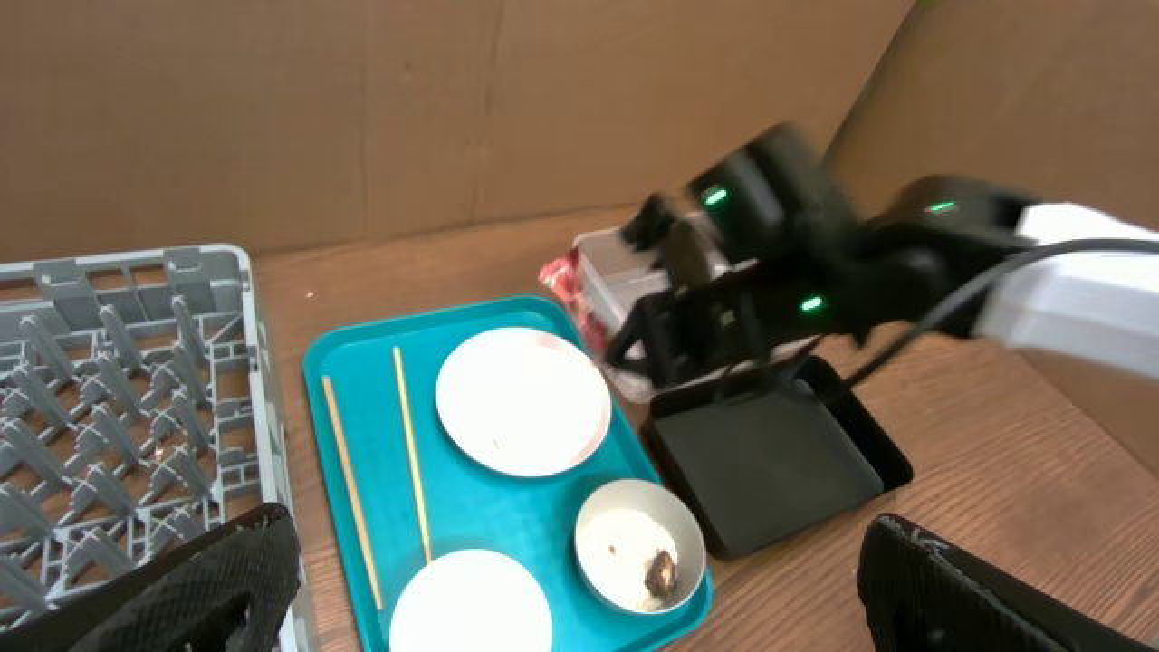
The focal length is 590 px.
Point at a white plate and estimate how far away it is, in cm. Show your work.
Location: (520, 390)
Opposite edges: (437, 402), (609, 402)
Span in the image = 609 - 437 = 172 px
Physical span: about 18.5 cm
Distance from the camera = focal length * physical span / span in the image = 590 * 18.5 / 172 = 63.5 cm
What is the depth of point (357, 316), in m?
0.672
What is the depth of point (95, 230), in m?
0.595
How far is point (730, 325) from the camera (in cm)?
37.8
